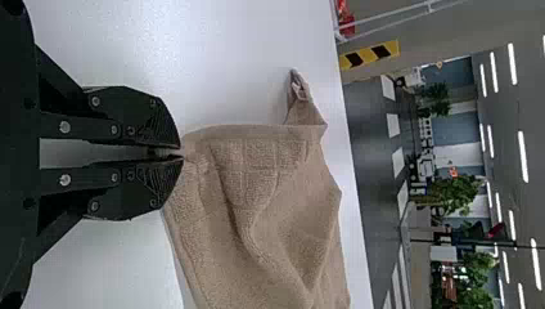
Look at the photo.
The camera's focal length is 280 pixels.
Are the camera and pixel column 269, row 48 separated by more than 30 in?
no
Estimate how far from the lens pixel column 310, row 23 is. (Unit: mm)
477 mm
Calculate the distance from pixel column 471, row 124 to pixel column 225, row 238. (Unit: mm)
14419 mm
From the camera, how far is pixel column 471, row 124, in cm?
1180 cm
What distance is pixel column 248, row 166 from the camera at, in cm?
26 cm
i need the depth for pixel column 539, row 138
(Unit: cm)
559 cm
